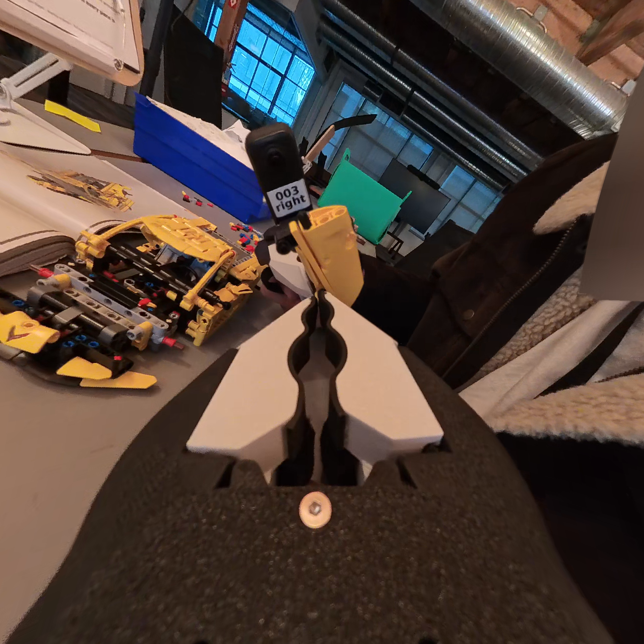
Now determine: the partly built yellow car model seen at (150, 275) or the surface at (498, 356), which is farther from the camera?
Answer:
The surface at (498, 356)
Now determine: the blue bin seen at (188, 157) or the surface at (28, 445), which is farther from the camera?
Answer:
The blue bin seen at (188, 157)
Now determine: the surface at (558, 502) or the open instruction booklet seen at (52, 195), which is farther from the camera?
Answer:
The open instruction booklet seen at (52, 195)
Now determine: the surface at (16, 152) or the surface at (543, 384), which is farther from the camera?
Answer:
The surface at (16, 152)
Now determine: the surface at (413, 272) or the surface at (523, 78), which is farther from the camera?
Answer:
The surface at (523, 78)
